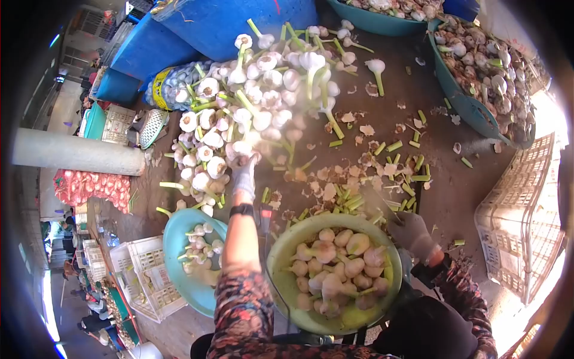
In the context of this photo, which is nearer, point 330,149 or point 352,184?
point 352,184

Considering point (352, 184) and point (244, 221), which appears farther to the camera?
point (352, 184)

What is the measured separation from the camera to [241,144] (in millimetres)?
514

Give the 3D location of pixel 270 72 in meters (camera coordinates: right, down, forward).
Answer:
(-0.059, -0.318, 0.422)

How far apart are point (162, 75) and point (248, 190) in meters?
0.78

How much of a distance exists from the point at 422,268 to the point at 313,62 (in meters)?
0.56

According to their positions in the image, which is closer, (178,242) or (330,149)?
(330,149)

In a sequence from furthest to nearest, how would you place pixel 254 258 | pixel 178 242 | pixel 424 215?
pixel 178 242, pixel 424 215, pixel 254 258

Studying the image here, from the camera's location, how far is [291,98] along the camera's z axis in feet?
1.51

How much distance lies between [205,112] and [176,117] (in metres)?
0.36

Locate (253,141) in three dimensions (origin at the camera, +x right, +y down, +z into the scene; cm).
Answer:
(-11.6, -14.7, 52.9)

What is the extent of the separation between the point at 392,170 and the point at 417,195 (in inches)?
4.22

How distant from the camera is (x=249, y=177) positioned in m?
0.47

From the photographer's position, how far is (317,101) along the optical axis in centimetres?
46.5

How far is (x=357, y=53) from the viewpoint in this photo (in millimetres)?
507

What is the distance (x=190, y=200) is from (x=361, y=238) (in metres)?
0.70

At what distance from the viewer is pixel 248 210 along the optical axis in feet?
1.34

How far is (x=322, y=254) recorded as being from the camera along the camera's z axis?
450mm

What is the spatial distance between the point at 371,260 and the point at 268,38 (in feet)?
2.29

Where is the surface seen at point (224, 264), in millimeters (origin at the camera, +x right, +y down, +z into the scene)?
(-123, 135, 302)

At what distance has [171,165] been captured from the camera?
71.4 cm

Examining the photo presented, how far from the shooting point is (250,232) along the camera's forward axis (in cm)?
37.8

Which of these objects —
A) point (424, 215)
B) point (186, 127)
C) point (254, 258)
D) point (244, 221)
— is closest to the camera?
point (254, 258)
